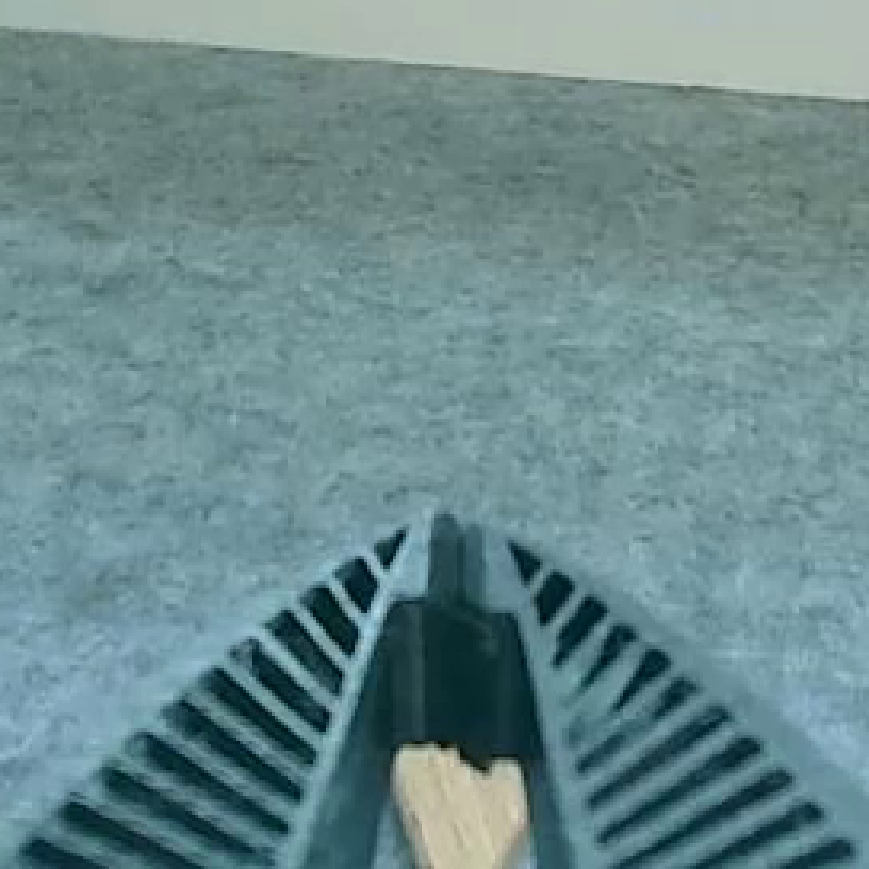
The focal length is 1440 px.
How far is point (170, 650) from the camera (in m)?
0.259
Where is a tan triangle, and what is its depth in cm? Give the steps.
Location: (464, 816)
Opposite edges: (413, 859), (515, 859)
Span in pixels = 515 - 413 = 102 px
Actual span ≈ 1.6 cm
Distance from the camera = focal length * actual span / span in pixels = 1440 * 1.6 / 102 = 22.6 cm
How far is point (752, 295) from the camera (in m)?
0.360
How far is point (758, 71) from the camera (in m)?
0.451
